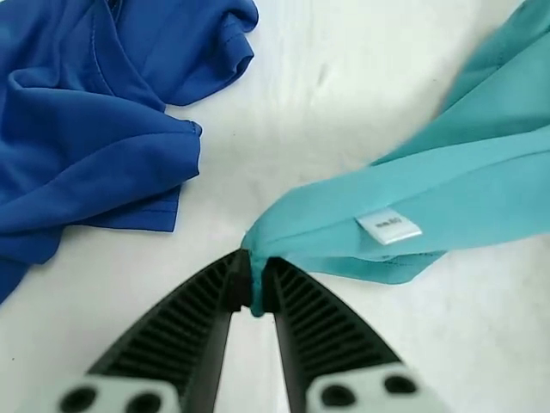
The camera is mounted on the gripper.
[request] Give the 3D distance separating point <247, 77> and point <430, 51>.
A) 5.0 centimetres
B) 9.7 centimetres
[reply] B) 9.7 centimetres
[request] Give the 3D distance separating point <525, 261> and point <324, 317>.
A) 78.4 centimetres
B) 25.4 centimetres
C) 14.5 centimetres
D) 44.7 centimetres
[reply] C) 14.5 centimetres
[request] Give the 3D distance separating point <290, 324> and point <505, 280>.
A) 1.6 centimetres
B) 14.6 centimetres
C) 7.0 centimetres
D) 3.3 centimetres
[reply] B) 14.6 centimetres
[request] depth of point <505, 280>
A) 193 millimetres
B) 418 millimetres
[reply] A) 193 millimetres
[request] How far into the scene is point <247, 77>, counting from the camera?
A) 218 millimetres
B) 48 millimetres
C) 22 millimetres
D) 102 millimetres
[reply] A) 218 millimetres
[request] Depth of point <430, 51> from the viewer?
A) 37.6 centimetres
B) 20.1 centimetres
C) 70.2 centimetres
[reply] B) 20.1 centimetres
